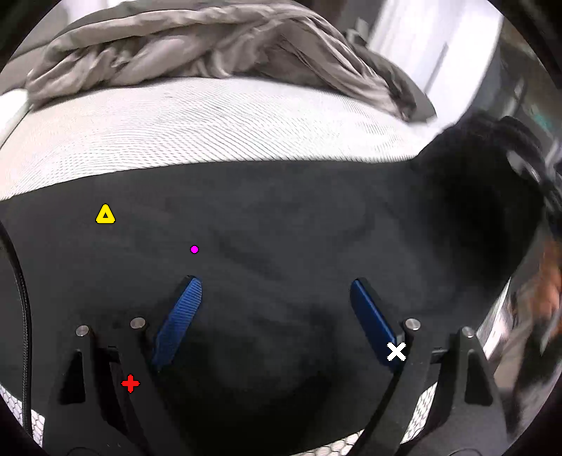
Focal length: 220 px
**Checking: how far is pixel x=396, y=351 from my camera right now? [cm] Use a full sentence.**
Along the camera's viewing axis, pixel x=396, y=351 is 6.0 cm out.

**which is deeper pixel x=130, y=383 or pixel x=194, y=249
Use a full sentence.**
When pixel x=130, y=383 and pixel x=194, y=249 are compared by camera distance, the farther is pixel x=194, y=249.

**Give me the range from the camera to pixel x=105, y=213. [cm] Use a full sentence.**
The estimated depth of pixel x=105, y=213 from the camera is 14.8 cm.

